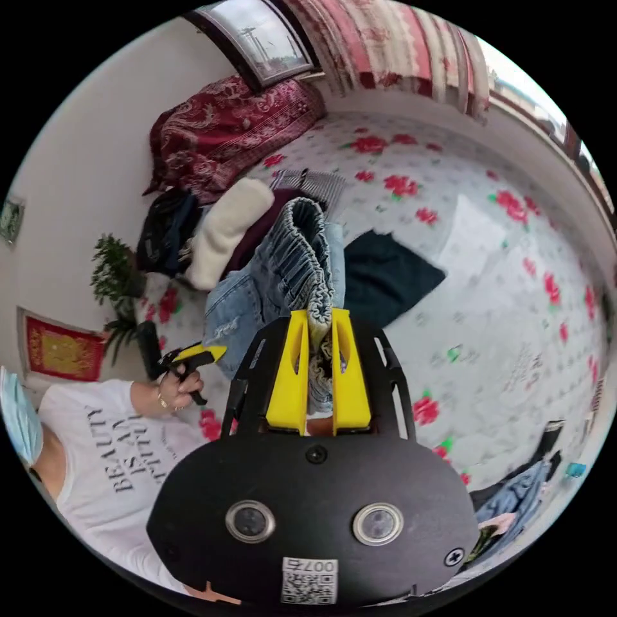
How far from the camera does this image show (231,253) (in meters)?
0.387

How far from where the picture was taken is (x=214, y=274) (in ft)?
1.254

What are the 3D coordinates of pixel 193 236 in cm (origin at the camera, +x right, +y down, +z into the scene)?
(-35.5, -24.2, 45.2)

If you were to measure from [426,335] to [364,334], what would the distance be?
0.374m

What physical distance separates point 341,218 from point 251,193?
0.293m

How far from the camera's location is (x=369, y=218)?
489mm

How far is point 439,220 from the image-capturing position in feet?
1.373

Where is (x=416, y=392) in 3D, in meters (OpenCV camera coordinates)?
(0.245, 0.175, 0.351)

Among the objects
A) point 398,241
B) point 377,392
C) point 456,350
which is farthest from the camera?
point 398,241

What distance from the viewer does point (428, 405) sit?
1.094ft

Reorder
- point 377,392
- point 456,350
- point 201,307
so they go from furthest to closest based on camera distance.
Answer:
point 201,307 → point 456,350 → point 377,392

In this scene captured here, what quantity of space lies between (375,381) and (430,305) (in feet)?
1.365

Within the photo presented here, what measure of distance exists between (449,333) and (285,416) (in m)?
0.454

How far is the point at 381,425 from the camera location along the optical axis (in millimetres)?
55

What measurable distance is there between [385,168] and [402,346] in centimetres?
65.0

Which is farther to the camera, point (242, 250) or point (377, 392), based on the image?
point (242, 250)

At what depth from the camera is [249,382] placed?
0.238 feet

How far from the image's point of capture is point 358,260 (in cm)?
43.1

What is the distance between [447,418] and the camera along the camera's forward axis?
31.0 centimetres

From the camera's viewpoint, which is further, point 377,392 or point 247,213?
point 247,213

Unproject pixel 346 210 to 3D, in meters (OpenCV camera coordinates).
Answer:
(0.120, -0.339, 0.520)

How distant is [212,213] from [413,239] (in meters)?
0.519

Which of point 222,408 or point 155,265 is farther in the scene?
point 222,408
